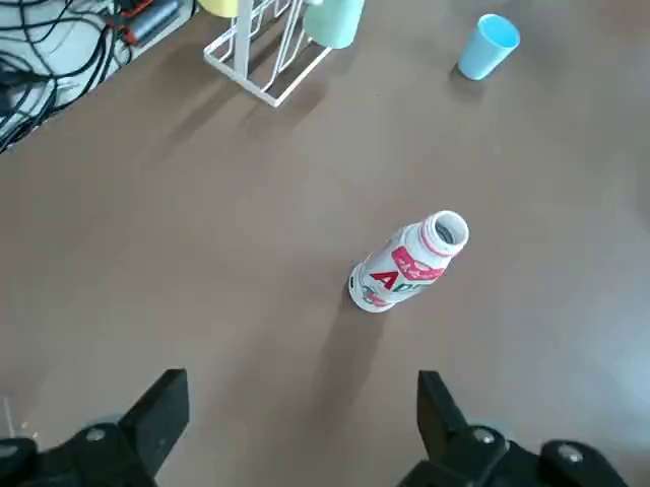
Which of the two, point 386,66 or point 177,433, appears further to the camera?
point 386,66

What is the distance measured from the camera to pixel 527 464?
94mm

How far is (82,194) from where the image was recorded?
46.7cm

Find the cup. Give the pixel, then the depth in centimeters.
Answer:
(488,45), 64.3 centimeters

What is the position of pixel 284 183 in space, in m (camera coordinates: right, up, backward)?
(-0.057, 0.091, -0.542)

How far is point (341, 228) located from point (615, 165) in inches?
22.56

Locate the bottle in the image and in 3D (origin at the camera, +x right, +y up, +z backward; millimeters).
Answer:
[407,265], at (76, -15, -372)

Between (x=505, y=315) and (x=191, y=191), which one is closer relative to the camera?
(x=191, y=191)

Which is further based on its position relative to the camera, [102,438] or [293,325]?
[293,325]

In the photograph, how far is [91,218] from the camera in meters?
0.46

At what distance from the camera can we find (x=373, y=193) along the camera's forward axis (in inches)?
22.53

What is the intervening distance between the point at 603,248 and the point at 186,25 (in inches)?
29.82

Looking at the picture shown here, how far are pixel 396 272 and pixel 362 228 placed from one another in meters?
0.17

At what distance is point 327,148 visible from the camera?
581mm

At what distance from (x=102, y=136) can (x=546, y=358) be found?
66.5cm

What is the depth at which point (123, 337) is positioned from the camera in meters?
0.42

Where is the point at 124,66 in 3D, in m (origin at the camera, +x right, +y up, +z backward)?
(-0.283, 0.256, -0.546)

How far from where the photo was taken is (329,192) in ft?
1.82

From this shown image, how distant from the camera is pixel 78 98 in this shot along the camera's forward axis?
513 mm
